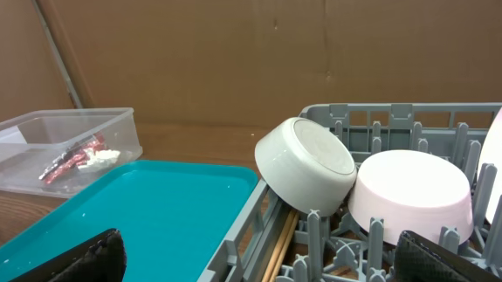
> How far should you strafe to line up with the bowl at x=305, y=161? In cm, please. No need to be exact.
Right by 4 cm.
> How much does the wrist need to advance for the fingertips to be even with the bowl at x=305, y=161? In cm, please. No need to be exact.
About 16 cm.
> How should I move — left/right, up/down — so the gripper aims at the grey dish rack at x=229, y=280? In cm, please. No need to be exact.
Left by 2 cm; down by 11 cm.
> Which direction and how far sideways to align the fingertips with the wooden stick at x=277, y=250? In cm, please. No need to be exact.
Right by 2 cm.
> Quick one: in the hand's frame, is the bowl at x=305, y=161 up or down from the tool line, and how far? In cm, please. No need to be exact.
Down by 6 cm.
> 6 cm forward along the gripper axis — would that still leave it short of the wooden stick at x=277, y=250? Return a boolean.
True
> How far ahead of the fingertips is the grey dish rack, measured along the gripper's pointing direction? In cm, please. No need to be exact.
About 8 cm.
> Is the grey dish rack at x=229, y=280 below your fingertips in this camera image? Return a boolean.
True.
